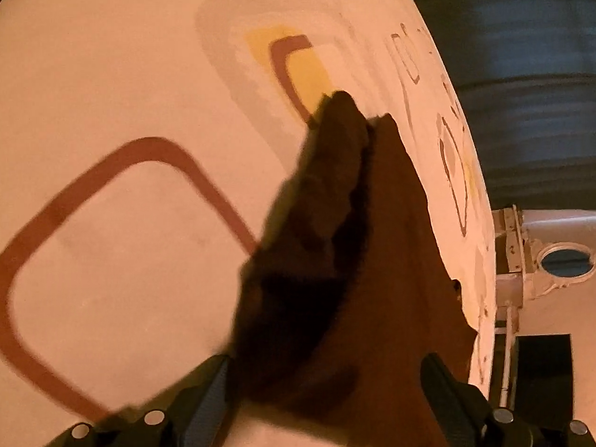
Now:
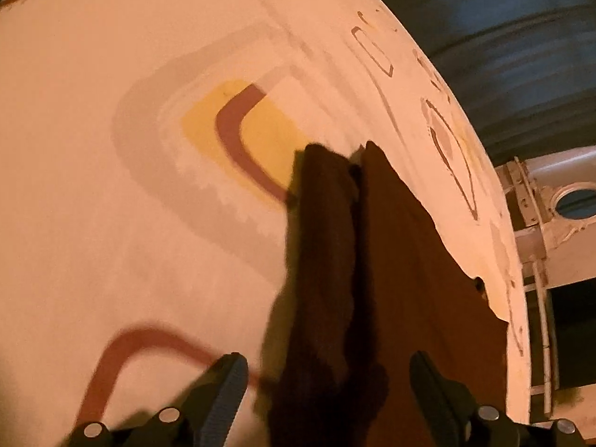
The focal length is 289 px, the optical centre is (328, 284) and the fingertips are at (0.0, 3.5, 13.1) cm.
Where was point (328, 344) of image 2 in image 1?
[323, 223]
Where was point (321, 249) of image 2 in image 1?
[331, 159]
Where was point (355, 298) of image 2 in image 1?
[352, 205]
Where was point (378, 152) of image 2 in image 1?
[392, 124]
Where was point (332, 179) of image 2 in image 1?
[349, 121]
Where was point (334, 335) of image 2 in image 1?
[329, 219]
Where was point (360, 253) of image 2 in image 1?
[363, 176]
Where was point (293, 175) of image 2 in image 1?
[318, 108]
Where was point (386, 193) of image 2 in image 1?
[392, 158]
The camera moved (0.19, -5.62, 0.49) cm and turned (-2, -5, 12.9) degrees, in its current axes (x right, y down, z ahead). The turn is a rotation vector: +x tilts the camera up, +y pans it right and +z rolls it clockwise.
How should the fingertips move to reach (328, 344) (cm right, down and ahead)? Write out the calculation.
Match in image 1: (323, 223)
Lens distortion: small
With the camera's turn undone = (323, 223) rotated by (2, 5, -12.9) degrees = (333, 212)
Parallax in y = 212 - 344 = -132 px
Pixels from centre = 212 - 284 = -72 px
Depth = (focal length * move down - pixels from centre * move ahead) / parallax = (289 * (-5.62) - (-72) * 0.49) / (-132) = (-1624.18 - (-35.28)) / (-132) = -1588.9 / (-132) = 12.0 cm
Right of the camera = (x - centre x) * depth / focal length = (328 - 328) * 12.0 / 289 = 0.0 cm
Down from the camera = (y - centre y) * depth / focal length = (344 - 284) * 12.0 / 289 = 2.5 cm
Offset = (right, down, depth) - fingertips = (0.0, 2.5, 12.0) - (0.0, 3.5, 13.1) = (0.0, -1.0, -1.1) cm
Between the fingers? maybe
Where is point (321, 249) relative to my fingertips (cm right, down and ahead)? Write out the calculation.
Match in image 1: (331, 159)
Lens distortion: too large to triangulate
Estimated depth ~ 13.9 cm
Right of the camera = (x - centre x) * depth / focal length = (321 - 328) * 13.9 / 289 = -0.3 cm
Down from the camera = (y - centre y) * depth / focal length = (249 - 284) * 13.9 / 289 = -1.7 cm
Offset = (right, down, depth) - fingertips = (-0.3, -1.7, 13.9) - (0.0, 3.5, 13.1) = (-0.3, -5.2, 0.8) cm
Between the fingers? no
